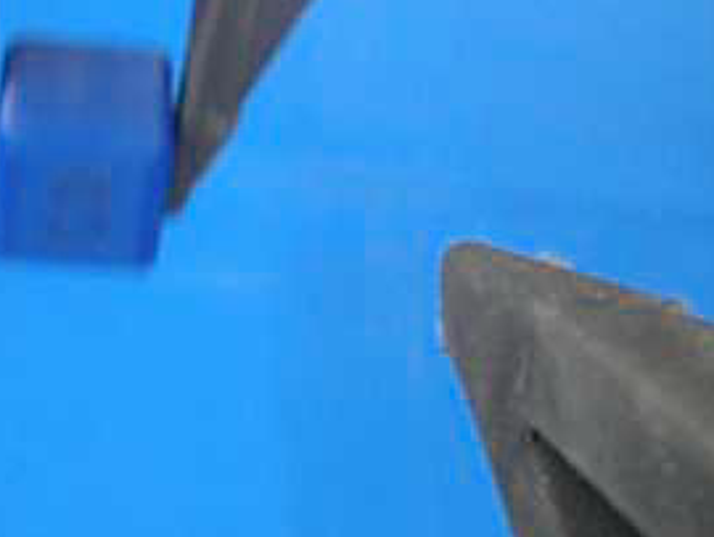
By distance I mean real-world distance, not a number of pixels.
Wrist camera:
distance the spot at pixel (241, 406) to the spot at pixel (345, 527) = 5.0 cm
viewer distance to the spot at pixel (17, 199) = 30.7 cm
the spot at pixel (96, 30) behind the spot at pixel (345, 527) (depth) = 14.5 cm
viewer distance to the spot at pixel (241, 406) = 50.8 cm
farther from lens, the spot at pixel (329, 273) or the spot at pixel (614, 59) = the spot at pixel (614, 59)
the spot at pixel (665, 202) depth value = 61.3 cm
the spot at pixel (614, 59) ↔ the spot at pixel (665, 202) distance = 8.0 cm
